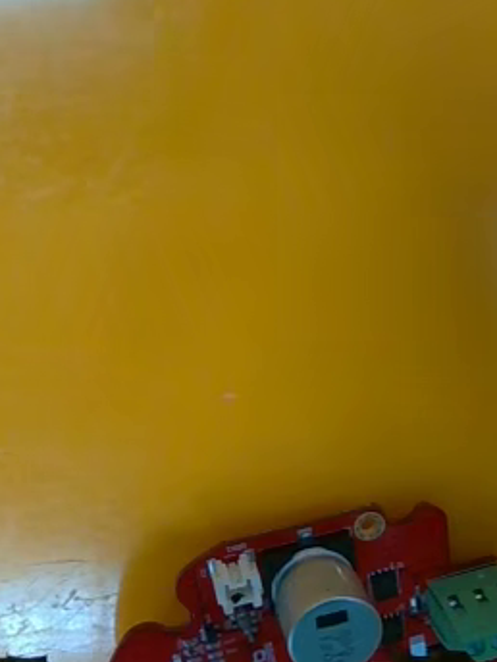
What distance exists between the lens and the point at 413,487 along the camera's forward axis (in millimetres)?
143

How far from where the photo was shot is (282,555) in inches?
5.32

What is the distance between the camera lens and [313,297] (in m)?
0.13

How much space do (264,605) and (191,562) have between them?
0.051ft

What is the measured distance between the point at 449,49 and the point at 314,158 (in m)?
0.03

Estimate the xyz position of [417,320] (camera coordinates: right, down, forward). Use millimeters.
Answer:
(29, -2, 133)

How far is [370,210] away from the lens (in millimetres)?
127

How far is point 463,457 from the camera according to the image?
0.14 metres

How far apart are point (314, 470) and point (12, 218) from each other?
70 millimetres

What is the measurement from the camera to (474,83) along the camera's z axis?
12.1 centimetres

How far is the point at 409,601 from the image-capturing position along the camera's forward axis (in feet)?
0.48

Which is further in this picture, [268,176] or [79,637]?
[79,637]

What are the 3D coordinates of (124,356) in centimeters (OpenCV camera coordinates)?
(-2.2, 0.5, 13.3)

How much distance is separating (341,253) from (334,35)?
0.114ft

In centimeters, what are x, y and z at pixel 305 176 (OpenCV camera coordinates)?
(0.9, -2.5, 12.5)

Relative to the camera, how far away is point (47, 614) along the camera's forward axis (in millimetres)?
149

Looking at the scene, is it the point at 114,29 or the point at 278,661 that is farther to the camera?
the point at 278,661

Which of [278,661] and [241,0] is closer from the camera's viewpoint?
[241,0]

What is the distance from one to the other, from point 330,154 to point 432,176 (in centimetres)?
1.7

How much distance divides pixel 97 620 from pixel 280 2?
4.67 inches

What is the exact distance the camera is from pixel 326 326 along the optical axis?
133mm
